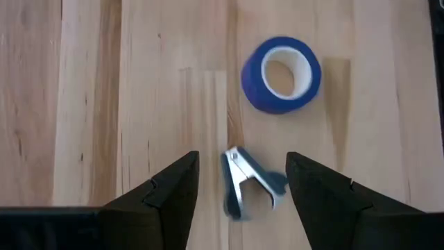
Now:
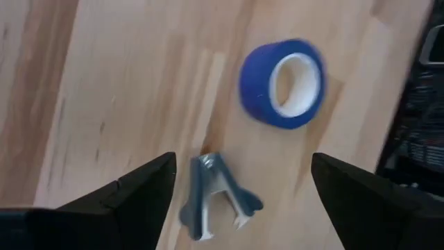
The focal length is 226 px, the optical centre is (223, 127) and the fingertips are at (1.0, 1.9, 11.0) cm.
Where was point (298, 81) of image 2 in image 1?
[294, 69]
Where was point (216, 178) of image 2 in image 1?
[244, 167]
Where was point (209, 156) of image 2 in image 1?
[233, 150]
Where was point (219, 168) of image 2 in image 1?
[244, 158]
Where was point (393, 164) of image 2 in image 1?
out of view
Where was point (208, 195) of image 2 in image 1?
[239, 183]
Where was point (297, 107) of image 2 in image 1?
[300, 90]
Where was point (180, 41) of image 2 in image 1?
[187, 71]
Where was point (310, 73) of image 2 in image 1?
[299, 59]
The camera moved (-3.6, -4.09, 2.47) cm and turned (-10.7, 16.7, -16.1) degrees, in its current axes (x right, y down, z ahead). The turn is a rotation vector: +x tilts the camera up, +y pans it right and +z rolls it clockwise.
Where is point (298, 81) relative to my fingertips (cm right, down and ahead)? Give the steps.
In image 1: (294, 69)
Lens distortion: small
Corrected for the turn = (294, 69) rotated by (10.7, -16.7, 16.1) degrees = (248, 40)
Parallax in x = 248 − 298 = -50 px
Pixels from centre = 248 − 223 = 25 px
Depth = (focal length × move right − pixels from centre × move ahead) ÷ parallax = (226 × (-3.6) − 25 × 2.47) ÷ (-50) = (-813.6 − 61.75) ÷ (-50) = -875.35 ÷ (-50) = 17.5 cm
Right of the camera = (x − centre x) × depth ÷ focal length = (298 − 223) × 17.5 ÷ 226 = 5.8 cm
Down from the camera = (y − centre y) × depth ÷ focal length = (81 − 127) × 17.5 ÷ 226 = -3.6 cm
From the fingertips = (right, down, depth) − fingertips = (5.8, -3.6, 17.5) − (1.0, 1.9, 11.0) = (4.8, -5.5, 6.5) cm
If I closed now, would that point be between the fingertips? no
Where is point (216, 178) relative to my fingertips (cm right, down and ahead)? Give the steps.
In image 1: (244, 167)
Lens distortion: small
Corrected for the turn = (244, 167) rotated by (10.7, -16.7, 16.1) degrees = (172, 120)
Parallax in y = 120 − 178 = -58 px
Pixels from centre = 120 − 127 = -7 px
Depth = (focal length × move down − pixels from centre × move ahead) ÷ parallax = (226 × (-4.09) − (-7) × 2.47) ÷ (-58) = (-924.34 − (-17.29)) ÷ (-58) = -907.05 ÷ (-58) = 15.6 cm
Right of the camera = (x − centre x) × depth ÷ focal length = (216 − 223) × 15.6 ÷ 226 = -0.5 cm
Down from the camera = (y − centre y) × depth ÷ focal length = (178 − 127) × 15.6 ÷ 226 = 3.5 cm
From the fingertips = (right, down, depth) − fingertips = (-0.5, 3.5, 15.6) − (1.0, 1.9, 11.0) = (-1.5, 1.6, 4.6) cm
If I closed now, would that point be between the fingertips? no
